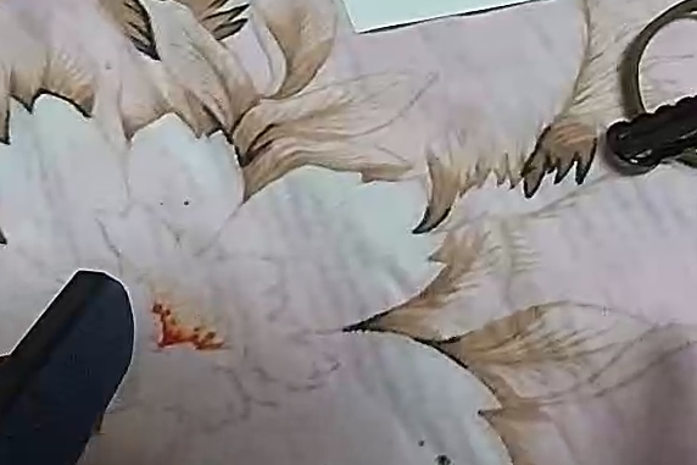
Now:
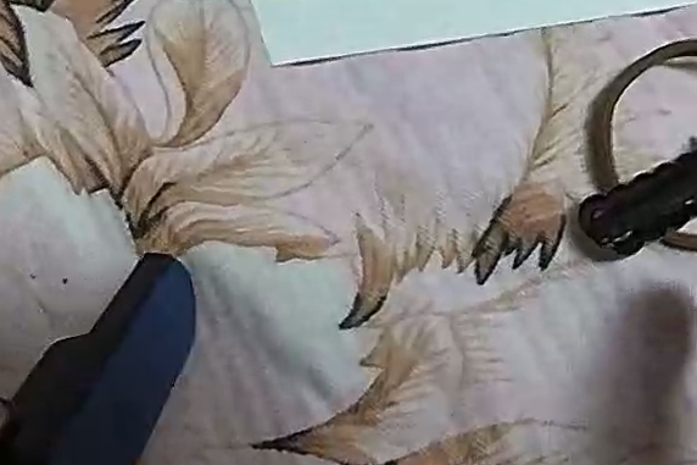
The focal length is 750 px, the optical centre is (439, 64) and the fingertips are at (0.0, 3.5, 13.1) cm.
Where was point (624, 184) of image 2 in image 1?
[649, 113]
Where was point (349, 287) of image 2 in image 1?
[420, 202]
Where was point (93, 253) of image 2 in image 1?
[209, 181]
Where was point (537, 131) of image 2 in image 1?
[577, 74]
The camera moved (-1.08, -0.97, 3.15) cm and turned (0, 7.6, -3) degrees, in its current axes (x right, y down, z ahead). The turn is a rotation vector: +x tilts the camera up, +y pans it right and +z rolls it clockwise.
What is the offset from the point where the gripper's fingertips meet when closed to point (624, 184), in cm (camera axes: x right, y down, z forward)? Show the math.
Same point in image 1: (649, 113)
Lens distortion: small
Corrected for the turn = (649, 113) rotated by (0, -7.6, 3) degrees = (542, 120)
Disparity in x = 542 - 624 = -82 px
Pixels from centre = 542 - 439 = 103 px
Depth = (focal length * move right - pixels from centre * move ahead) / disparity = (750 * (-1.08) - 103 * 3.15) / (-82) = (-810 - 324.45) / (-82) = -1134.45 / (-82) = 13.8 cm
Right of the camera = (x - centre x) * depth / focal length = (624 - 439) * 13.8 / 750 = 3.4 cm
Down from the camera = (y - centre y) * depth / focal length = (184 - 64) * 13.8 / 750 = 2.2 cm
From the fingertips = (right, down, depth) - fingertips = (3.4, 2.2, 13.8) - (0.0, 3.5, 13.1) = (3.4, -1.3, 0.7) cm
Would the fingertips close on that exact spot? maybe
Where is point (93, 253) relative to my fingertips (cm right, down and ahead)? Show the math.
Same point in image 1: (209, 181)
Lens distortion: too large to triangulate
Depth by eye ~ 11.5 cm
Right of the camera ~ -5.9 cm
Down from the camera ~ 3.2 cm
From the fingertips = (right, down, depth) - fingertips = (-5.9, 3.2, 11.5) - (0.0, 3.5, 13.1) = (-5.9, -0.3, -1.6) cm
Would the fingertips close on that exact spot? no
